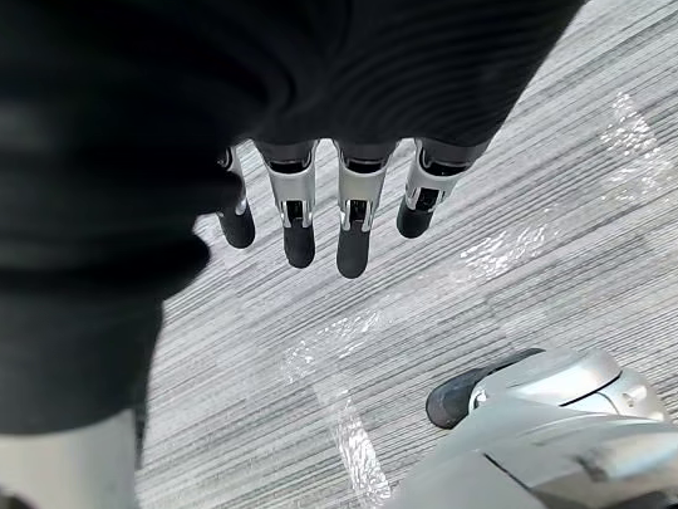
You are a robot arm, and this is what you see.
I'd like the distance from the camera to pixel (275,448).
60.6 cm

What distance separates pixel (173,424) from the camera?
68.9 cm

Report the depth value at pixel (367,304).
59.2 cm

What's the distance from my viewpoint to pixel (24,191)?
4.4 cm

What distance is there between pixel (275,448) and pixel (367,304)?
28.8 cm

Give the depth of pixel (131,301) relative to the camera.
5.2 cm

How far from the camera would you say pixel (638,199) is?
50.4 cm

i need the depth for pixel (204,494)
64.1 cm

